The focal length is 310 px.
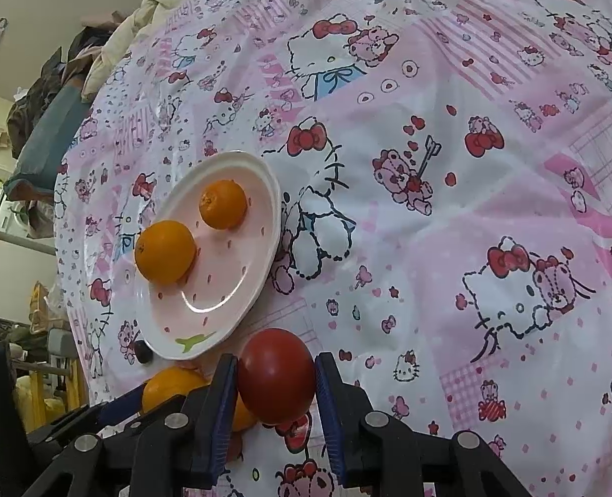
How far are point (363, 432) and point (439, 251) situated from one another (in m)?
0.127

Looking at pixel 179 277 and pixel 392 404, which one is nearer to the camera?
pixel 392 404

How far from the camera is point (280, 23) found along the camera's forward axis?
34.1cm

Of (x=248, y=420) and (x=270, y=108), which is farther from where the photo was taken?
(x=270, y=108)

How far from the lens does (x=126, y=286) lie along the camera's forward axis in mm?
329

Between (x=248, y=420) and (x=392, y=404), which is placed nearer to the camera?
(x=392, y=404)

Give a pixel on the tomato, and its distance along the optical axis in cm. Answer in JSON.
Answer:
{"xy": [276, 375], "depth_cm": 10.3}

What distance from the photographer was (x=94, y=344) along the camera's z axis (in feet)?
1.019

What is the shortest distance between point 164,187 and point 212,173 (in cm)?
9.8

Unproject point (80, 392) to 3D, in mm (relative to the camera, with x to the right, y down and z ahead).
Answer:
(-1087, 675, 1079)

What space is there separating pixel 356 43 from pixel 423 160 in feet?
0.498

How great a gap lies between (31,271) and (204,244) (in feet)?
8.723

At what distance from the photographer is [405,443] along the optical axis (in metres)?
0.063

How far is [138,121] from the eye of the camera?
1.555ft

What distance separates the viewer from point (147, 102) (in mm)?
481

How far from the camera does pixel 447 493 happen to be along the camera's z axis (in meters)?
0.053

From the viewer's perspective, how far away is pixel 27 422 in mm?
946

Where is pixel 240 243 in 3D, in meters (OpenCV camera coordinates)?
(-0.056, -0.005, 0.265)
